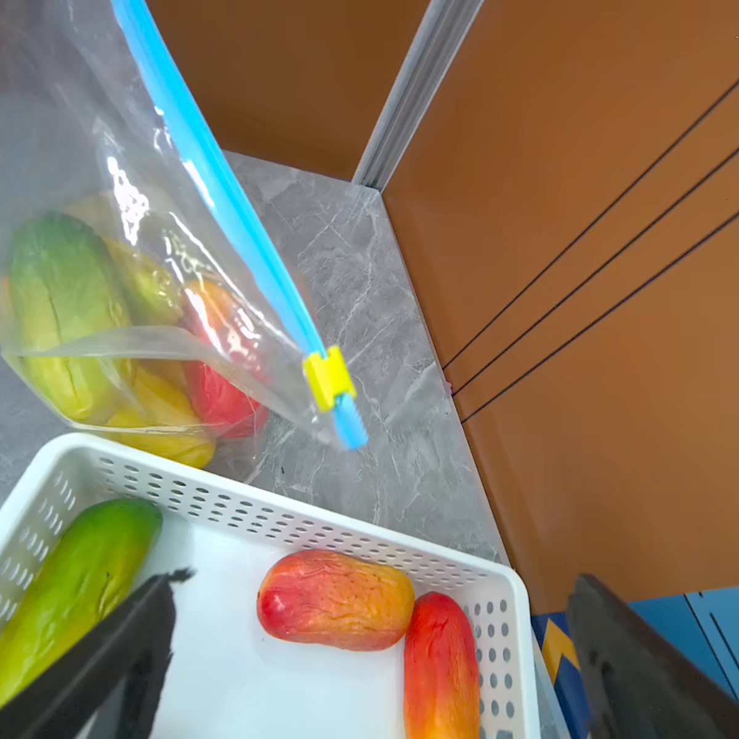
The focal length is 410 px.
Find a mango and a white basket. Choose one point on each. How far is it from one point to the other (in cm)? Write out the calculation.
Mango: at (329, 598), depth ≈ 28.7 cm
White basket: at (258, 686), depth ≈ 28.5 cm
Difference across the image ≈ 7.3 cm
Depth difference = 28.7 - 28.5 = 0.2 cm
Distance = sqrt(difference across the image^2 + depth difference^2) = sqrt(7.3^2 + 0.2^2) = 7.3 cm
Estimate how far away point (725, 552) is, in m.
0.288
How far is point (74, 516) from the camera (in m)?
0.274
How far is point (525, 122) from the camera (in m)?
0.444
